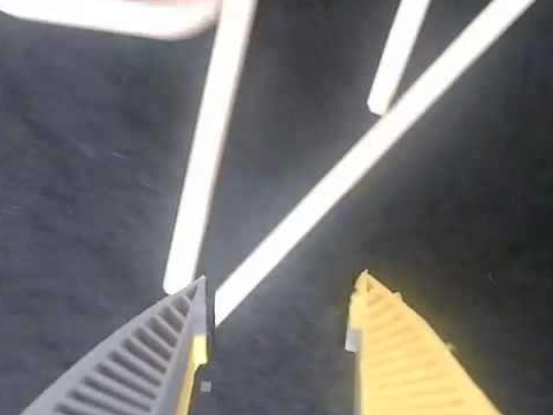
**The black counter at pixel (50, 177) is how far from the camera? Roughly is fine.**
Roughly 16 cm.

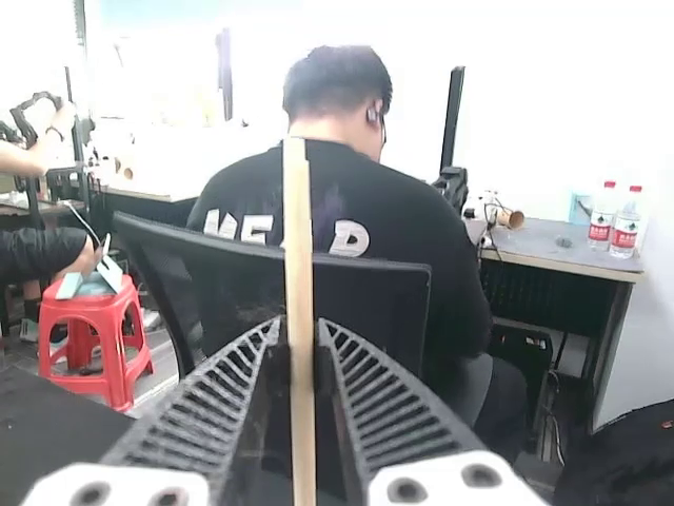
**The point at (42, 315) is how far from the camera? Roughly is fine.**
Roughly 156 cm.

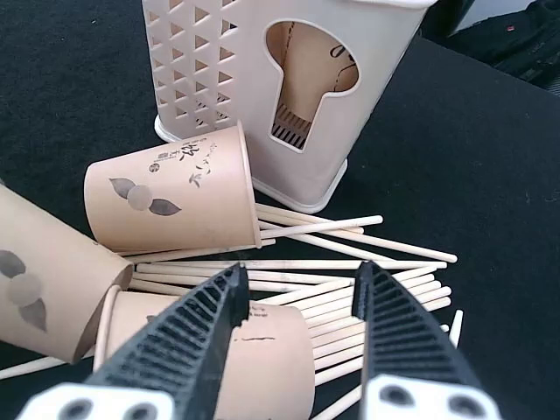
**The point at (538, 158) is how far from the camera? Roughly is fine.**
Roughly 32 cm.

